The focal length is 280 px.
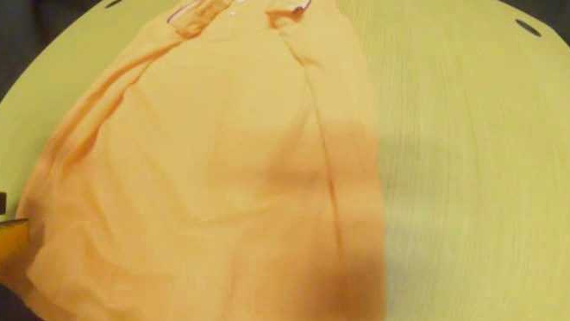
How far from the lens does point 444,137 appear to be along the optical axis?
0.570 feet

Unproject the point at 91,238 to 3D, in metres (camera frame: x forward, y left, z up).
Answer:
(0.156, 0.139, -0.054)

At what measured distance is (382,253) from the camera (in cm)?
14.2

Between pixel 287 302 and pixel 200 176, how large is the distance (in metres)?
0.103

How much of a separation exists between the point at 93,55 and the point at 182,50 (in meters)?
0.179

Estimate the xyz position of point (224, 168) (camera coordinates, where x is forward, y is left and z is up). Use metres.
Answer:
(0.175, 0.038, -0.005)

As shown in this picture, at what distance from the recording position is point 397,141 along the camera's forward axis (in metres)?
0.175

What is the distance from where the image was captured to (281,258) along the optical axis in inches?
5.66

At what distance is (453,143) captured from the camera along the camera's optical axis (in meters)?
0.170

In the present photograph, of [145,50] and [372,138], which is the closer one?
[372,138]

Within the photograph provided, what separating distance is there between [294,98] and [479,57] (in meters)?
0.212

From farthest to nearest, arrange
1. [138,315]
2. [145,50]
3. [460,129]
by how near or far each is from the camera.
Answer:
[145,50] → [460,129] → [138,315]

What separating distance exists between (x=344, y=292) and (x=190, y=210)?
10.8 centimetres

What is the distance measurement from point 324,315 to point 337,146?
4.52 inches

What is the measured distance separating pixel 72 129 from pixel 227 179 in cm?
17.6

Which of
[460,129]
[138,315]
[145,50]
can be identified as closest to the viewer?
[138,315]

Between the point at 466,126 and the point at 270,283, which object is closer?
the point at 270,283

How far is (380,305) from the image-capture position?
127mm

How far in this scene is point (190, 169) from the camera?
0.177 metres

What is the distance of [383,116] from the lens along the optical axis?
0.609 ft

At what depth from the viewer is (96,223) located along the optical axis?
0.161 meters

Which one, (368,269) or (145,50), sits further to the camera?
(145,50)

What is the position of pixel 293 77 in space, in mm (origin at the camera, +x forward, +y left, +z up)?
(210, -7, 75)
